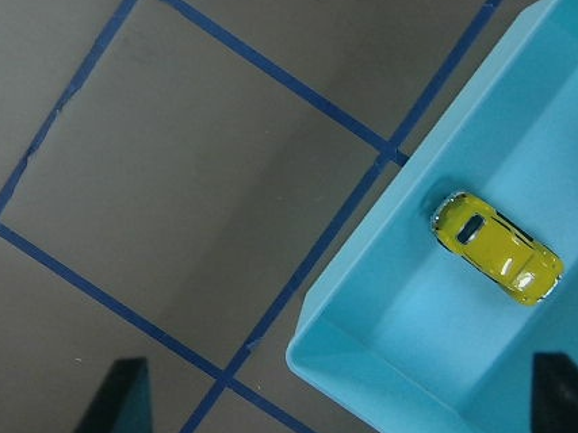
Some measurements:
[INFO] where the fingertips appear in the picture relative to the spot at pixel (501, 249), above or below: Below
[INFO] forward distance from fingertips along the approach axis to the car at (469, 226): 31 centimeters
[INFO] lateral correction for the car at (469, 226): Right
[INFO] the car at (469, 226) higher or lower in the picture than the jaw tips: Higher
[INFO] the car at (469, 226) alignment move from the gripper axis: Right: 12 centimeters / down: 4 centimeters
